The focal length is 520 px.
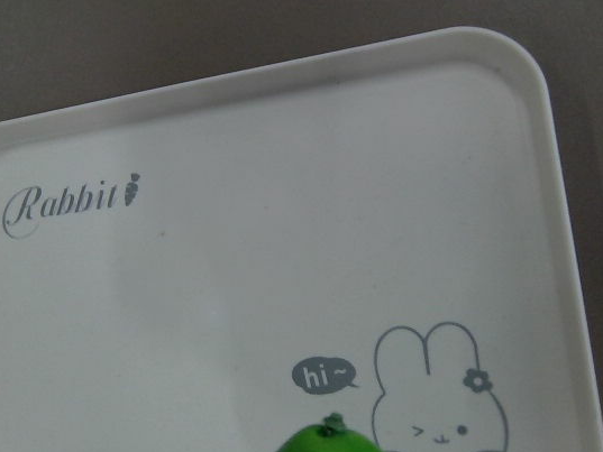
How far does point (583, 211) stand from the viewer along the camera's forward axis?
21.1 cm

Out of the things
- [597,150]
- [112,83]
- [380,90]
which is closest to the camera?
[597,150]

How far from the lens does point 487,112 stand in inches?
8.76

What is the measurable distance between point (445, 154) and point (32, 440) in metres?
0.25

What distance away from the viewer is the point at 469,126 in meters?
0.22

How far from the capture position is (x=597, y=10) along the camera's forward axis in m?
0.22

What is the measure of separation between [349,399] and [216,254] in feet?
0.29

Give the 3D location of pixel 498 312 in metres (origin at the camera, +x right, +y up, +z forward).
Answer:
(0.079, -0.035, 0.213)

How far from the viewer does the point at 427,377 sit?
0.712ft

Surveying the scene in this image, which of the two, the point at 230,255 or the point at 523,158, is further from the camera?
the point at 230,255

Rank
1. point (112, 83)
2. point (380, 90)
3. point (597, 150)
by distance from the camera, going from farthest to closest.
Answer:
point (112, 83) > point (380, 90) > point (597, 150)

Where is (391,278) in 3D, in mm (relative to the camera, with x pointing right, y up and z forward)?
(39, -23, 225)

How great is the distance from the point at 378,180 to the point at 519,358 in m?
0.09

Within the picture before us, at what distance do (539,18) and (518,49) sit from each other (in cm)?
2.5

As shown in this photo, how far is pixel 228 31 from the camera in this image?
26.0 cm

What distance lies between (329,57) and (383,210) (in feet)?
0.24

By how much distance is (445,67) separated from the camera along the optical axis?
0.23m

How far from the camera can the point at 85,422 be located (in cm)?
25.4

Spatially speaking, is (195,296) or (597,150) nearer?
(597,150)

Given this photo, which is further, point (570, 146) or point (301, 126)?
point (301, 126)

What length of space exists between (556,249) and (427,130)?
0.234 ft

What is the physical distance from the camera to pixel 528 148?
21.6 cm

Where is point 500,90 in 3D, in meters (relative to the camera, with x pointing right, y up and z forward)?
(0.084, 0.057, 0.222)
